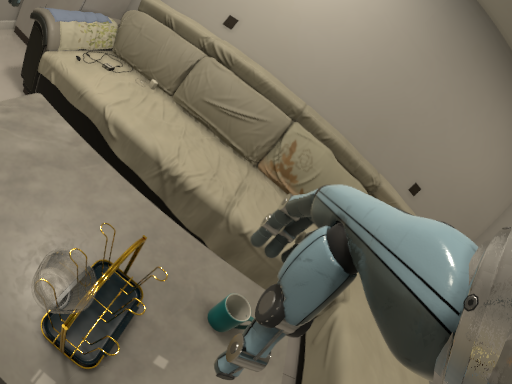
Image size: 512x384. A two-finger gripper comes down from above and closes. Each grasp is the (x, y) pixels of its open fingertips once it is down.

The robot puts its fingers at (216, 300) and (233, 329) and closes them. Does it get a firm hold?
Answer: Yes

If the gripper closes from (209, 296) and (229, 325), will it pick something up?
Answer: No

